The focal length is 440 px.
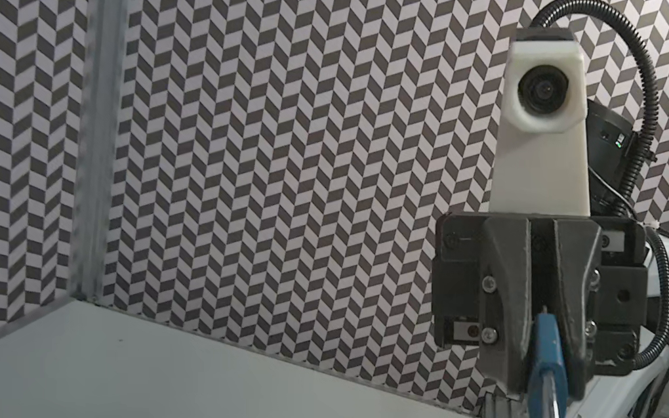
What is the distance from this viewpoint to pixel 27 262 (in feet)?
2.725

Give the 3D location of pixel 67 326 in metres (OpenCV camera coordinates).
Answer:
(-0.366, 0.162, 0.833)

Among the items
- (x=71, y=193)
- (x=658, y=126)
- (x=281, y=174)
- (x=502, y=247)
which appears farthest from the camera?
(x=71, y=193)

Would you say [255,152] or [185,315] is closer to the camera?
[255,152]

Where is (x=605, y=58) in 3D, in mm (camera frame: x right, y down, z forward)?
(407, -220, 582)

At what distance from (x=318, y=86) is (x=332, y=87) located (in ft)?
0.072

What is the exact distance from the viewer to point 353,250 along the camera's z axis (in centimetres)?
79.9

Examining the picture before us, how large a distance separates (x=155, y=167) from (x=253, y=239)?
0.607 ft

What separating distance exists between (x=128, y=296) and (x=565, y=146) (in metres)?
0.896

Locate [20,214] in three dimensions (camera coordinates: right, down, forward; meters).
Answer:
(-0.400, 0.007, 0.795)

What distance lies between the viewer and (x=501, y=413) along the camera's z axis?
28.79 inches

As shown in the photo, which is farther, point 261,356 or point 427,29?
point 261,356

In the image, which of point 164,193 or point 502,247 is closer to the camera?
point 502,247

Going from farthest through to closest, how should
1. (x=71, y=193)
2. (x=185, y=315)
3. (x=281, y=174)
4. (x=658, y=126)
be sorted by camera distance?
(x=185, y=315) → (x=71, y=193) → (x=281, y=174) → (x=658, y=126)

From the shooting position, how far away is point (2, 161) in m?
0.750

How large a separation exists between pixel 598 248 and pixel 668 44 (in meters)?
0.609

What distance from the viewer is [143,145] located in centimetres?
85.7

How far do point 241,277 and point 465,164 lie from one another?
439 millimetres

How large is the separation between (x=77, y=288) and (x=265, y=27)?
0.512 m

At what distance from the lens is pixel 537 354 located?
13.0 centimetres

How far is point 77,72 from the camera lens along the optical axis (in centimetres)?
79.8

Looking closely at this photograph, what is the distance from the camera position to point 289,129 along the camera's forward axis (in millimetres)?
776

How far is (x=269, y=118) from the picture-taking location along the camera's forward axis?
0.781m
